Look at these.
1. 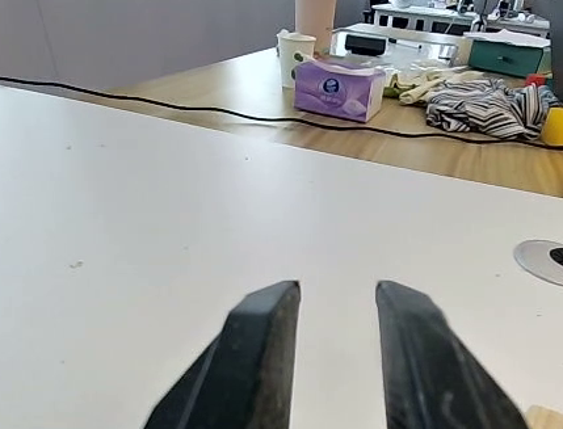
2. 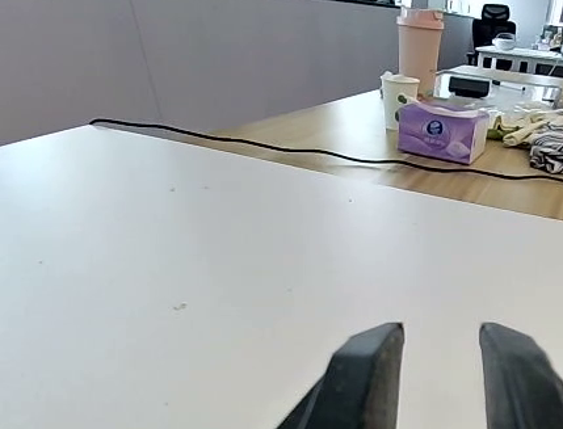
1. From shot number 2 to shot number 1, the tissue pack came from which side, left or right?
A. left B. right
B
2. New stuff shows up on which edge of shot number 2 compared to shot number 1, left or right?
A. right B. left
B
